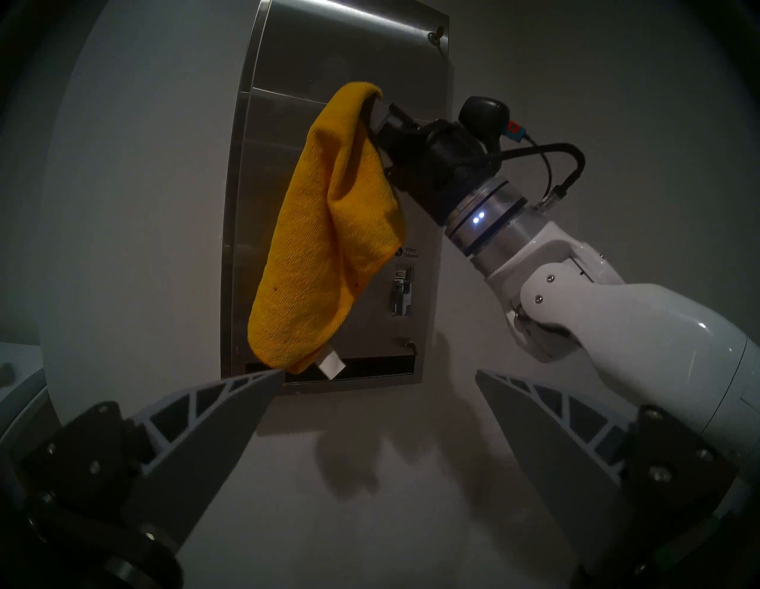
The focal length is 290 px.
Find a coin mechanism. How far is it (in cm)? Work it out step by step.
Location: (403, 289)
Opposite edges: (400, 316), (401, 269)
Size in pixels = √((401 - 400)² + (316 - 269)²) = 47 px
Real size ≈ 7.4 cm
Depth = focal length · real size / size in pixels = 290 · 7.4 / 47 = 45.7 cm
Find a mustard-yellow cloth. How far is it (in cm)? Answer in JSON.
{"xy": [330, 238], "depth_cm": 26.2}
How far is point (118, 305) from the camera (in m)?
0.341
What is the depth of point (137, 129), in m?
0.317
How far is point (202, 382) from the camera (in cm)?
39.5
